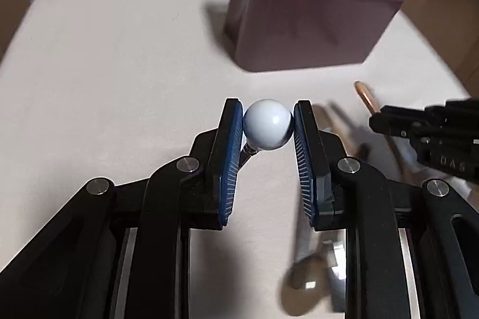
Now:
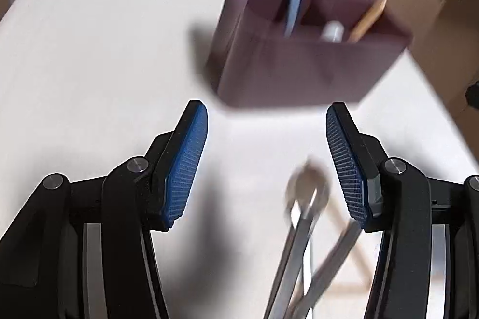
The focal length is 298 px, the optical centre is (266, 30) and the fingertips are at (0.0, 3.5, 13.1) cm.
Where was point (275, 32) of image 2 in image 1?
[283, 1]
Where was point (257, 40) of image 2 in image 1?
[267, 8]
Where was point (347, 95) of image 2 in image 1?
[352, 57]
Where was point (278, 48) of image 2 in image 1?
[287, 16]
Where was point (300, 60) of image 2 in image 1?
[307, 26]
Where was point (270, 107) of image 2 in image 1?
[283, 70]
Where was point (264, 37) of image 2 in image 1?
[273, 5]
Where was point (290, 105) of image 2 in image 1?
[302, 67]
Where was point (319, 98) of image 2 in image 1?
[327, 59]
